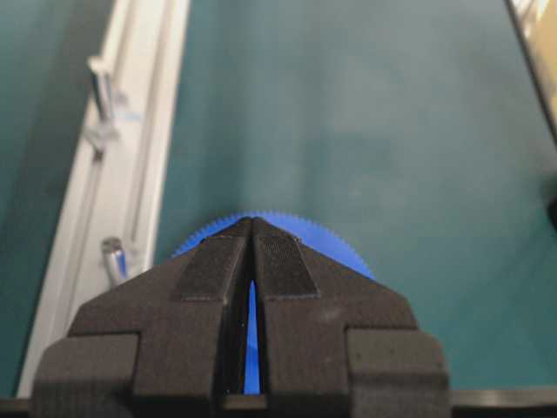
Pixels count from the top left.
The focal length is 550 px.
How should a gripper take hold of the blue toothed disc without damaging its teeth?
Grip it gently, avoiding hard pressure on the teeth.
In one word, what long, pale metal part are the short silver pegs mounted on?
Rail
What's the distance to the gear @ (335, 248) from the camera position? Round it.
Approximately 40 cm.
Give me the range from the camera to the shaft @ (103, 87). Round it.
Approximately 37 cm.
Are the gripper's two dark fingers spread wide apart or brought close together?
The two fingers are brought close together.
